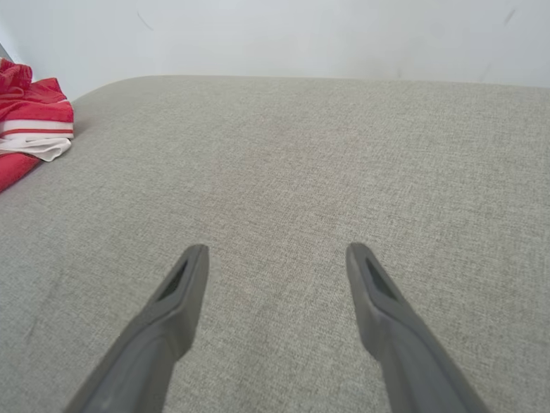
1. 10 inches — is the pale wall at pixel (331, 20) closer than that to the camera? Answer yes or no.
No.
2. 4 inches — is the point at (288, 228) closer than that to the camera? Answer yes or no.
No.
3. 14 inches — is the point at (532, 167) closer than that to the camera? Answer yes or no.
Yes.
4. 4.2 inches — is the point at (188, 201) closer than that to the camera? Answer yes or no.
No.
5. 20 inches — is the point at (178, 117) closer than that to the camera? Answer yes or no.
Yes.
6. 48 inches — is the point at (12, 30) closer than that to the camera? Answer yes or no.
Yes.
